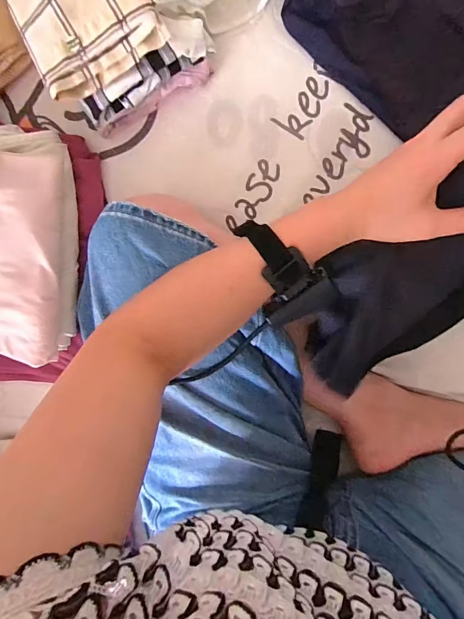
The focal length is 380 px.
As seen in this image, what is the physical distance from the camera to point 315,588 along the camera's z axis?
0.258m

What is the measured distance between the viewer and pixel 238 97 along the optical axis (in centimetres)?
42.1

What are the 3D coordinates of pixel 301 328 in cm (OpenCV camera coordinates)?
(7.4, 1.7, 41.8)

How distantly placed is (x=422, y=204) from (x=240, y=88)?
10.40 inches

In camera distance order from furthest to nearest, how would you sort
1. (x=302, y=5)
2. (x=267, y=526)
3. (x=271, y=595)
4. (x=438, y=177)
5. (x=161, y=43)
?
(x=302, y=5)
(x=161, y=43)
(x=267, y=526)
(x=438, y=177)
(x=271, y=595)

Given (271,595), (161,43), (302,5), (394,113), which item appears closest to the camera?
(271,595)

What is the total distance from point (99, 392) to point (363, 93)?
16.50 inches

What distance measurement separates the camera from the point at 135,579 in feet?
0.599

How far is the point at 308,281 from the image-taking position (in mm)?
338

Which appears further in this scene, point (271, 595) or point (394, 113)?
point (394, 113)

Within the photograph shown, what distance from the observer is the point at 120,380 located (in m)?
0.285

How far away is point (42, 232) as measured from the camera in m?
0.371

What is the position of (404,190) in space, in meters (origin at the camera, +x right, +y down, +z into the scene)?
(0.130, -0.092, 0.283)

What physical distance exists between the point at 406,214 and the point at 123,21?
310 millimetres

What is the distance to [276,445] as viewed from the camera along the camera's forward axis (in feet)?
1.390

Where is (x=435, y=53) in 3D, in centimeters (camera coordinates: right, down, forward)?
(22.7, -28.8, 40.3)

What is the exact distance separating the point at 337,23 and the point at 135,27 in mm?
218

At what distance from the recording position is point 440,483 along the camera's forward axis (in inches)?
18.41

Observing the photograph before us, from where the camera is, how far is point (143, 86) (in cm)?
37.3

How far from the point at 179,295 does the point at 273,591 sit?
20.3cm

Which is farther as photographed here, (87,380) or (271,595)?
(87,380)

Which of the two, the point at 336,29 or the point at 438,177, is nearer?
the point at 438,177

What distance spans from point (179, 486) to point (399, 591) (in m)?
0.216
